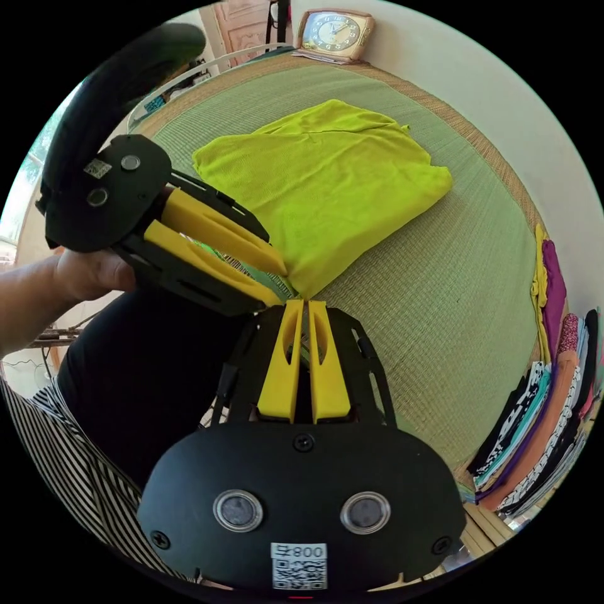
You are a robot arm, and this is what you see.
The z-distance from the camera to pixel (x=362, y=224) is 209 mm.
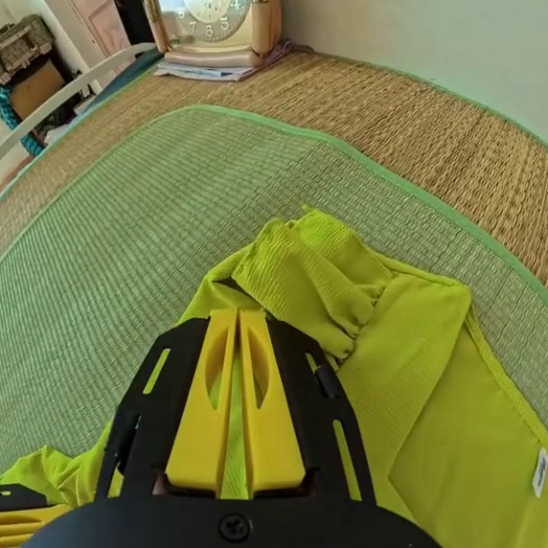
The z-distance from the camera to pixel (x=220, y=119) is 397 mm.
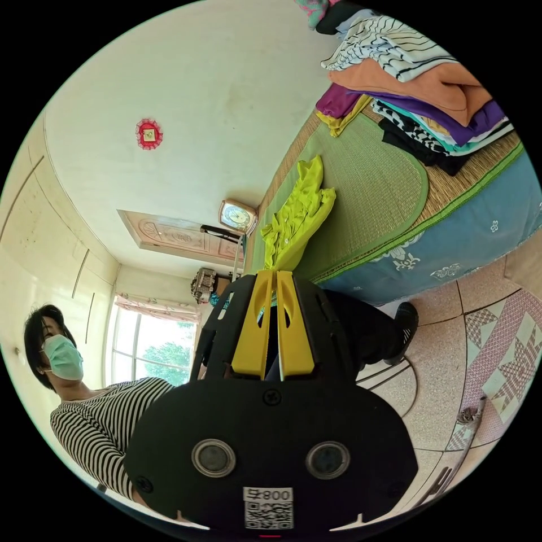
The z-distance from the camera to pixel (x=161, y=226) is 2073 mm.
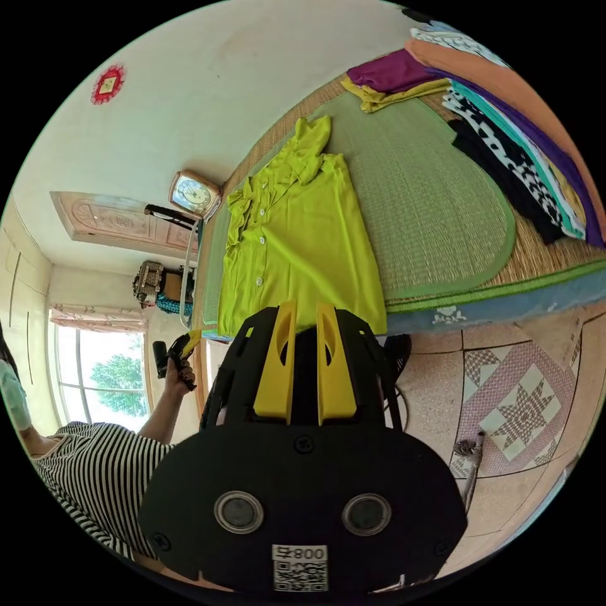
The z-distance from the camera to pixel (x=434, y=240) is 216 mm.
